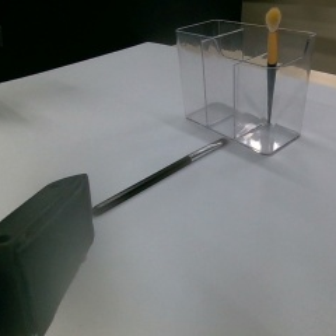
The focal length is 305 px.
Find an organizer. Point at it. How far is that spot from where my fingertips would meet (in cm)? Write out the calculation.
Where the fingertips would meet: pixel (222, 185), depth ~ 11.2 cm
Organizer: pixel (220, 77), depth ~ 28.6 cm
Forward = object depth - fingertip depth = 28.6 - 11.2 = 17.4 cm
Right of the fingertips ~ 1.2 cm
Down from the fingertips ~ -9.1 cm
Straight-line distance = sqrt(forward**2 + right**2 + down**2) = sqrt(17.4**2 + 1.2**2 + (-9.1)**2) = 19.7 cm
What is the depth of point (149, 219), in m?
0.23
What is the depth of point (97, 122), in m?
0.38
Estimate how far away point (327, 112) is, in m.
0.35
